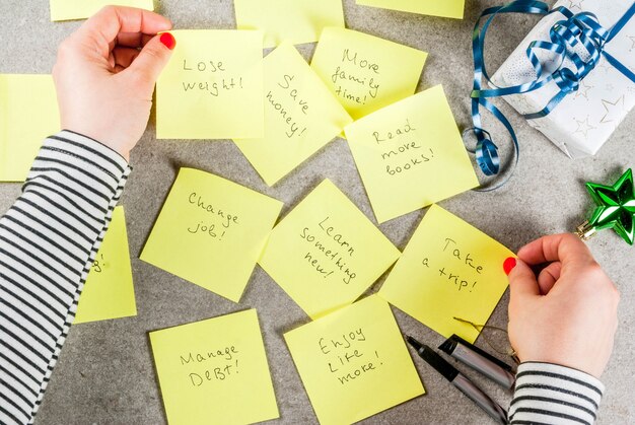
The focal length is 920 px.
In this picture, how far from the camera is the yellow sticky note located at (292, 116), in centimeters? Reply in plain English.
The z-distance from the camera to the yellow sticky note located at (292, 116) is 64.1cm.
